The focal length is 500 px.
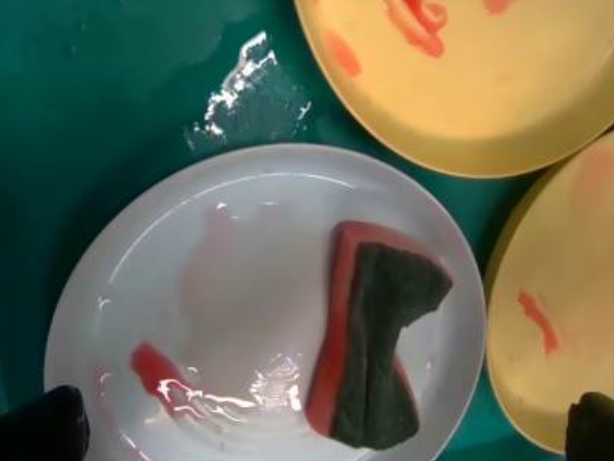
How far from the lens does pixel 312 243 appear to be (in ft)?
0.712

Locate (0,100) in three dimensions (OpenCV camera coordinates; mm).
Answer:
(-107, -46, 180)

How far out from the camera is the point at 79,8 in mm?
179

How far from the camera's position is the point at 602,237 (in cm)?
25.8

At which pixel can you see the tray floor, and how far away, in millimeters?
(227,89), 198 millimeters

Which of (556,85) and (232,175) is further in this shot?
(556,85)

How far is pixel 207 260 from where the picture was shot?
0.207 m

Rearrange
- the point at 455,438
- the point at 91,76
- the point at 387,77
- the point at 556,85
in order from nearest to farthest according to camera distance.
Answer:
the point at 91,76
the point at 387,77
the point at 556,85
the point at 455,438

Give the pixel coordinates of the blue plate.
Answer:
[221,285]

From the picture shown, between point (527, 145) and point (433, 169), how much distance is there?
0.181ft

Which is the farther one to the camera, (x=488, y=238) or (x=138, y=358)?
(x=488, y=238)

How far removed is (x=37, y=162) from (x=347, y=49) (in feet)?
0.408

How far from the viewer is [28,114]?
0.599 feet

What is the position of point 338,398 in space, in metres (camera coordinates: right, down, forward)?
(0.014, 0.072, 0.211)

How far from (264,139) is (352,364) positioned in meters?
0.100

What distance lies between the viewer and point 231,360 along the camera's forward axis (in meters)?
0.221

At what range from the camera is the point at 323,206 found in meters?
0.214

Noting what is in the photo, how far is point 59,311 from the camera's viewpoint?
0.179 m

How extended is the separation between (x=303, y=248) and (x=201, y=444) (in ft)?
0.333
